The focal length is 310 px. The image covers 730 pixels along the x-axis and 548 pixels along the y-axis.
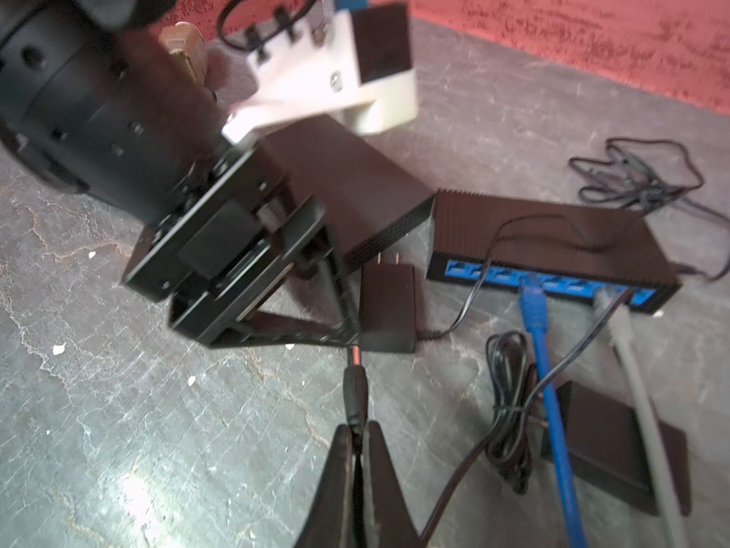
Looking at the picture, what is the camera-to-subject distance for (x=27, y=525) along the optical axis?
153mm

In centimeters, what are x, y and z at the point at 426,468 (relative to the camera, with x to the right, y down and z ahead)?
(3.2, 9.5, 16.6)

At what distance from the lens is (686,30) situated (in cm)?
33.8

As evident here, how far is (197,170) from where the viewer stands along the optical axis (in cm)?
11.1

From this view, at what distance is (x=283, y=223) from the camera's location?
0.120 meters

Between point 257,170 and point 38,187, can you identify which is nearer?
point 257,170

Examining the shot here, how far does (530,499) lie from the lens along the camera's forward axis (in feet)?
0.521

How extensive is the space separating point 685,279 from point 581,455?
0.545 feet

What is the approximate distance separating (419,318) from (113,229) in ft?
0.897

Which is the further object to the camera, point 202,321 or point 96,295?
point 96,295

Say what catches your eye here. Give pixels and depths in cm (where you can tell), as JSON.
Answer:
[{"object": "black barrel plug", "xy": [356, 384], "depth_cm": 10.0}, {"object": "blue cable", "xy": [536, 309]}, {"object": "grey cable", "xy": [621, 332]}, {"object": "switch", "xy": [550, 243], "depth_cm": 20.7}]

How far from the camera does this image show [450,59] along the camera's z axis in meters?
0.426

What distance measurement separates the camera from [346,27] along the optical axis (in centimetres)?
12.1

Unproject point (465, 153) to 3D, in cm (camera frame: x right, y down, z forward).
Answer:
(10.0, -11.3, 31.0)

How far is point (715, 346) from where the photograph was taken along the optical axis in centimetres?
19.9

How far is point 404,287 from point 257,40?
0.139m

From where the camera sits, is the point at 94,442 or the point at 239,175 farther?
the point at 94,442

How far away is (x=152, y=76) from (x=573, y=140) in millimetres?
360
